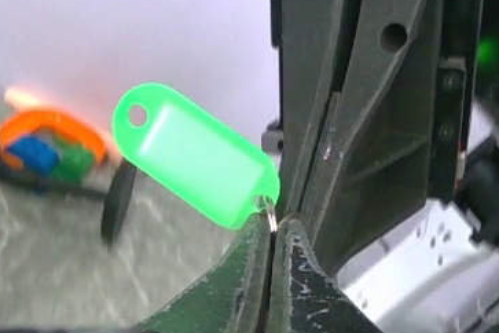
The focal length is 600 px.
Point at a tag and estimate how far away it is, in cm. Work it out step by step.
Pixel: (186, 149)
Edges: (170, 189), (218, 122)
Apparent span = √((218 − 170)² + (189 − 122)²) = 82 px
Physical span ≈ 2.1 cm
Depth = focal length × physical span / apparent span = 600 × 2.1 / 82 = 15.4 cm
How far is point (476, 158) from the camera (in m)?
0.541
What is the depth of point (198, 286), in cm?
9.8
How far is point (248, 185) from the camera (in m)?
0.149
